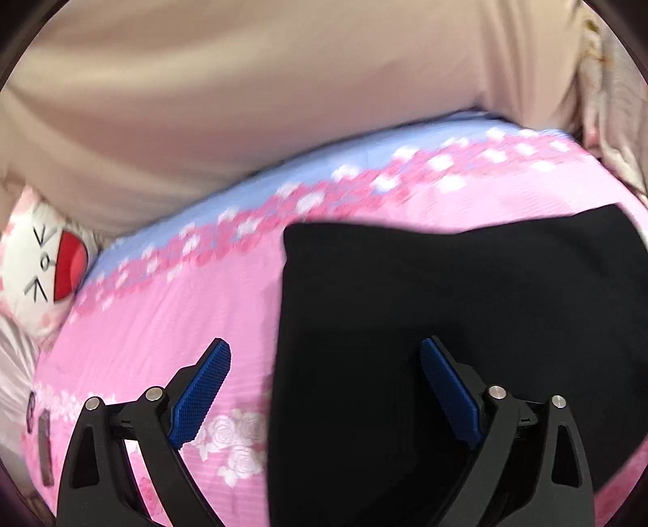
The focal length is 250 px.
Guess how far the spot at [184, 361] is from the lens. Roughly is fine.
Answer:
Around 20 cm.
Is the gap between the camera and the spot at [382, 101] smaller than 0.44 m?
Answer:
yes
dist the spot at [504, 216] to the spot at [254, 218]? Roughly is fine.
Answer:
Somewhere around 32 cm.
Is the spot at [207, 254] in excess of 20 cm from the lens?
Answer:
yes
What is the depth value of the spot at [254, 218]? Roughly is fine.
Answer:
The camera is 34 cm from the spot at [254, 218].
